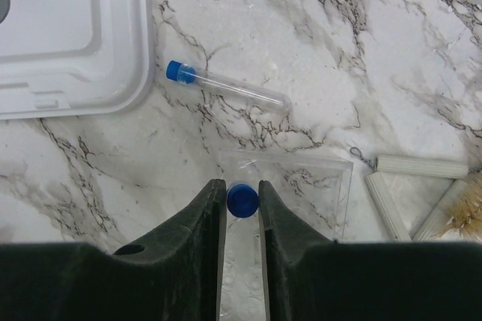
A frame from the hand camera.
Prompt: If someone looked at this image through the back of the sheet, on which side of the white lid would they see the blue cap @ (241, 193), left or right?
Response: left

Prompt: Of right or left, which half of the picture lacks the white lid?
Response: right

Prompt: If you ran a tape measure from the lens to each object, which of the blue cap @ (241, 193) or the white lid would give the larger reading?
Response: the white lid

